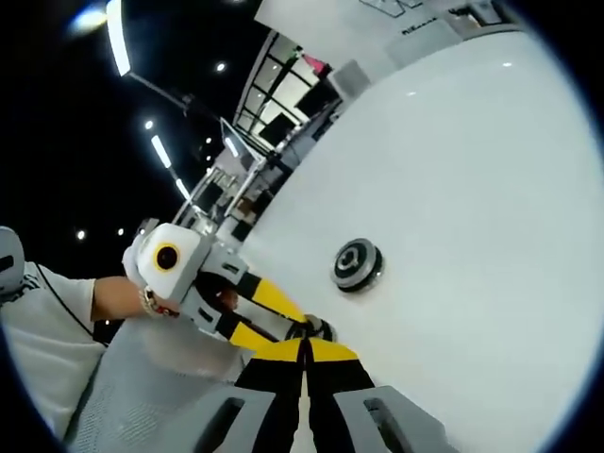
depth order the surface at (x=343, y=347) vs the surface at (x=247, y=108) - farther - the surface at (x=247, y=108)
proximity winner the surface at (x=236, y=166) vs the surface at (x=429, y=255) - the surface at (x=429, y=255)
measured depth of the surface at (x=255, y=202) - 4.16 m
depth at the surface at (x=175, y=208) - 4.55 m
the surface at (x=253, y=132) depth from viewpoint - 4.42 m
